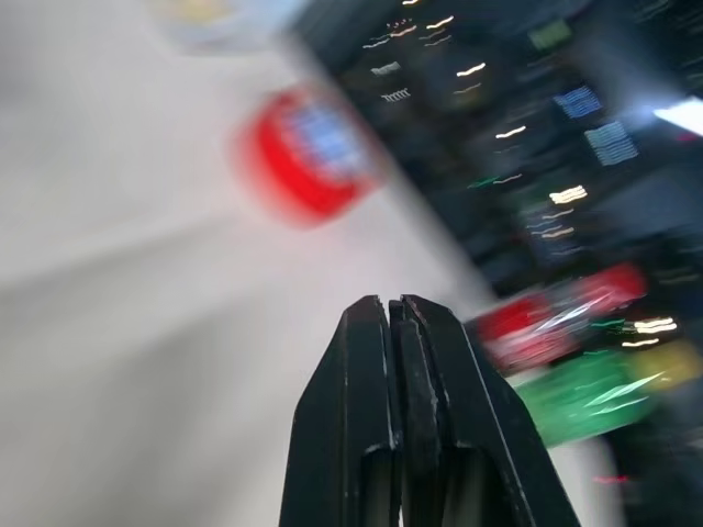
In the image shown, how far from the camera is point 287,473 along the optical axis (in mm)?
57

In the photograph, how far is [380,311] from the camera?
83 mm

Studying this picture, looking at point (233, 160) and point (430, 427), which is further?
point (233, 160)

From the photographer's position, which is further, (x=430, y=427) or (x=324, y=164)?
(x=324, y=164)

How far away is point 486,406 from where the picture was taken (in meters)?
0.063

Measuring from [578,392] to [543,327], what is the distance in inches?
2.33

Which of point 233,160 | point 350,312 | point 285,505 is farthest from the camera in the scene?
point 233,160

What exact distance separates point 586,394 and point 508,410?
32.9cm

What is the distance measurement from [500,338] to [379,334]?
30.2 centimetres

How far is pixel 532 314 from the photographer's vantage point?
0.340 meters

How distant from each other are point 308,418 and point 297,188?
0.275 m

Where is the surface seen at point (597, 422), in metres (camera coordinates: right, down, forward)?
(0.197, 0.125, 0.336)

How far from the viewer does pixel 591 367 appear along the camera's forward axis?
1.119ft

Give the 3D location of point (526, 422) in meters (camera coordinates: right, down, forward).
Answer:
(0.026, 0.023, 0.063)

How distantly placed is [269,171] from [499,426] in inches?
11.45

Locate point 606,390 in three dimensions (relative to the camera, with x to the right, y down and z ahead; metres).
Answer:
(0.203, 0.099, 0.332)

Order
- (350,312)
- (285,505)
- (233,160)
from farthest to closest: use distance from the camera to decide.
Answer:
(233,160), (350,312), (285,505)

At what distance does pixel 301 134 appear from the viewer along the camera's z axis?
1.128ft

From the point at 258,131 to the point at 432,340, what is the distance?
0.975ft

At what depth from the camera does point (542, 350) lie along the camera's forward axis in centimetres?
34.5

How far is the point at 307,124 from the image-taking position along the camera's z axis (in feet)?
1.163

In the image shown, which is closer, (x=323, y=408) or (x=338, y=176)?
(x=323, y=408)

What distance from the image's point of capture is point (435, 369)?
0.225ft
